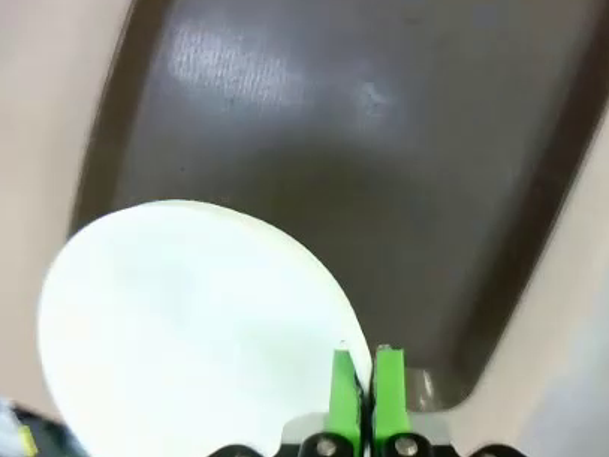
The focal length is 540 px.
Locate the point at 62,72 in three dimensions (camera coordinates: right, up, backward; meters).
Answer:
(-0.156, 0.098, -0.315)

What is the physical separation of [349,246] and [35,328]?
9.51 inches

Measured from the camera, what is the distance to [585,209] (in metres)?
0.340

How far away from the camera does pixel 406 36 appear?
1.004 feet

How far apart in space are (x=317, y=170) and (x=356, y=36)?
84 millimetres

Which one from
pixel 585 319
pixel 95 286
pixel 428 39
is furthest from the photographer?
pixel 585 319

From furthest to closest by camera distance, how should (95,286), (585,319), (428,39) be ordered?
(585,319) → (428,39) → (95,286)

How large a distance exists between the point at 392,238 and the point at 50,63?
25.0cm

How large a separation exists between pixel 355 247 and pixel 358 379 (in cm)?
21.0

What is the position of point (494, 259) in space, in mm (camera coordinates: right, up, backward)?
(127, -21, -349)

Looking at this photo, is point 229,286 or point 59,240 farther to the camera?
point 59,240

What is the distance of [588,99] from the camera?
0.304m

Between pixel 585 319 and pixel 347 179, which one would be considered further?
pixel 585 319

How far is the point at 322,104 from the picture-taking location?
319 millimetres

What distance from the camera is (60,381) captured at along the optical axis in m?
0.184

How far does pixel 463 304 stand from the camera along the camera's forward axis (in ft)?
1.181

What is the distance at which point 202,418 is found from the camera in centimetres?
19.7

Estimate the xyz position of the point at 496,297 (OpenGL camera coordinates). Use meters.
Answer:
(0.129, -0.047, -0.349)

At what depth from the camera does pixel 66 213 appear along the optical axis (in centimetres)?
34.2

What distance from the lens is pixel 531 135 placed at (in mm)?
325

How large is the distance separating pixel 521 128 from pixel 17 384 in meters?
0.421

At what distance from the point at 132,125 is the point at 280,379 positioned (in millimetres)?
203

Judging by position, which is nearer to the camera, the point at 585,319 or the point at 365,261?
the point at 365,261
